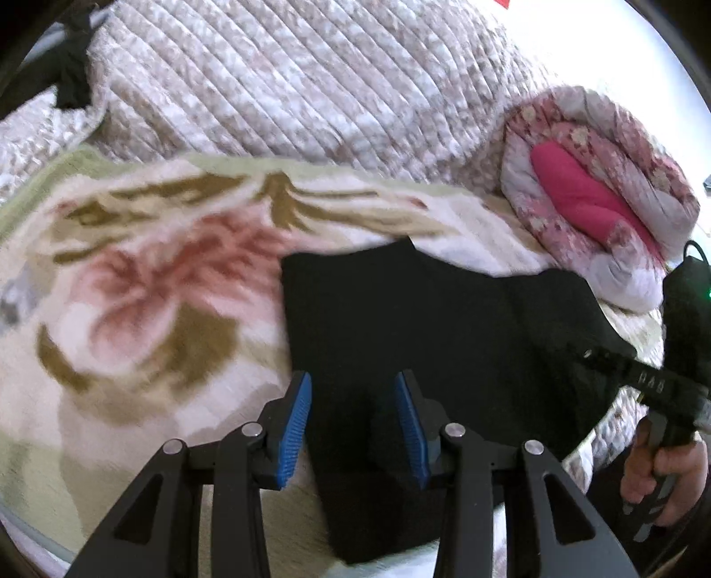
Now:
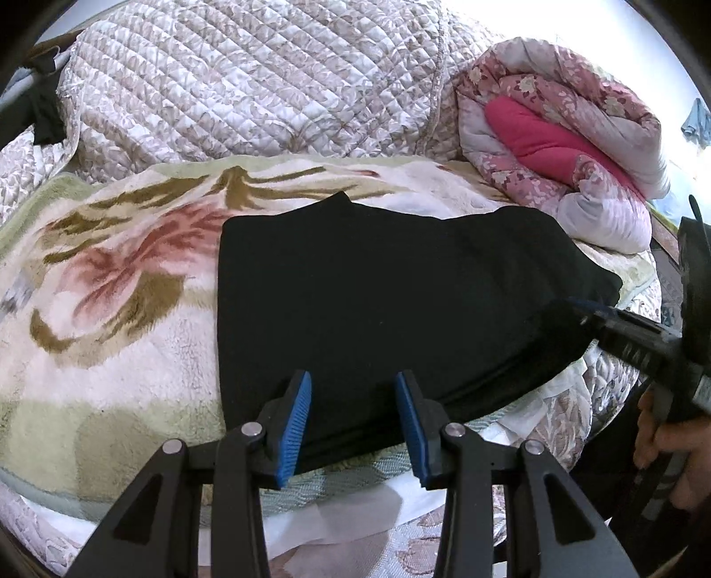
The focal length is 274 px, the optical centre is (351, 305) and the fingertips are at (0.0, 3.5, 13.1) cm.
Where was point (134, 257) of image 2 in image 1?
[165, 273]
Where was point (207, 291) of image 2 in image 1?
[269, 346]
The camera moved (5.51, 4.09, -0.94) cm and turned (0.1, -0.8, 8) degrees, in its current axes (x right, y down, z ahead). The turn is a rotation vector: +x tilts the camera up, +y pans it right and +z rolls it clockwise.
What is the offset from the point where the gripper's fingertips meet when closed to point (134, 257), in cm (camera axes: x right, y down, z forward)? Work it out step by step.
In image 1: (165, 273)
Lens distortion: too large to triangulate
Depth by eye ≈ 19.3 cm
Right of the camera ≈ -20.2 cm
Down from the camera ≈ -4.5 cm
Offset = (right, down, depth) - fingertips = (-20.2, -4.5, 19.3) - (0.0, 3.5, 13.1) = (-20.2, -8.0, 6.2) cm
Is that point where the fingertips would close? no
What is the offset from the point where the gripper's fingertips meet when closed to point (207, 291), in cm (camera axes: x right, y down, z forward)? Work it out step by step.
In image 1: (269, 346)
Lens distortion: too large to triangulate
Depth by eye ≈ 16.7 cm
Right of the camera ≈ -9.7 cm
Down from the camera ≈ -1.0 cm
Offset = (right, down, depth) - fingertips = (-9.7, -1.0, 16.7) - (0.0, 3.5, 13.1) = (-9.7, -4.5, 3.6) cm
Is that point where the fingertips would close? no
